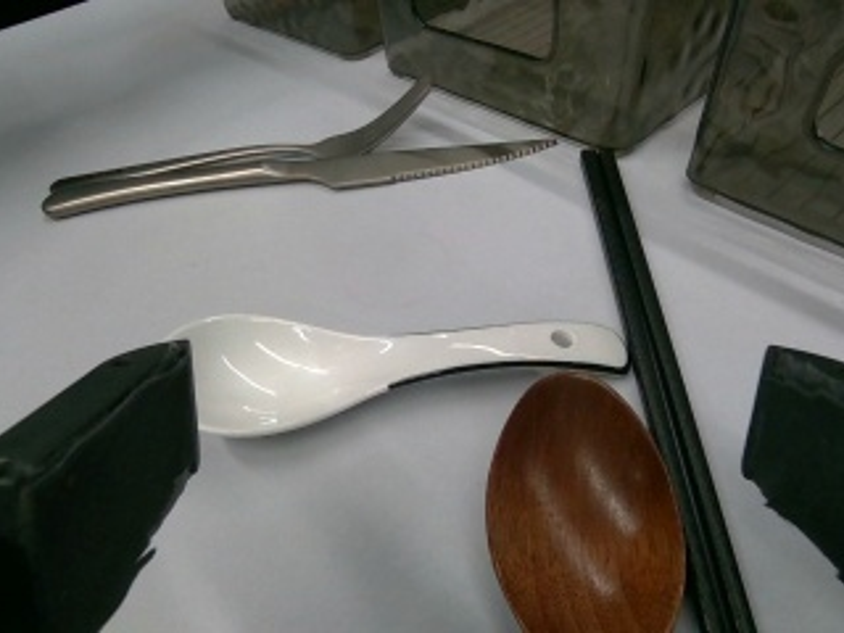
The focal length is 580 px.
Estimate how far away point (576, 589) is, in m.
0.121
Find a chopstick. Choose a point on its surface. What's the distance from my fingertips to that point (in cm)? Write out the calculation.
Where the fingertips would meet: pixel (456, 350), depth ≈ 11.2 cm
Chopstick: pixel (716, 573), depth ≈ 12.3 cm
Ahead = object depth - fingertip depth = 12.3 - 11.2 = 1.1 cm
Right of the fingertips ≈ 5.7 cm
Down from the fingertips ≈ 4.9 cm
Straight-line distance = sqrt(ahead^2 + right^2 + down^2) = sqrt(1.1^2 + 5.7^2 + 4.9^2) = 7.6 cm
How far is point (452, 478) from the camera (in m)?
0.148
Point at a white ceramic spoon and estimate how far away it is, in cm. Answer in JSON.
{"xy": [286, 373], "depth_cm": 16.4}
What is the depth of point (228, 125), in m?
0.300
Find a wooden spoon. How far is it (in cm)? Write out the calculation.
Location: (581, 499)
Edges: (489, 502), (673, 502)
Span in pixels = 673 - 489 = 184 px
Physical span ≈ 4.0 cm
Depth = focal length * physical span / span in pixels = 580 * 4.0 / 184 = 12.6 cm
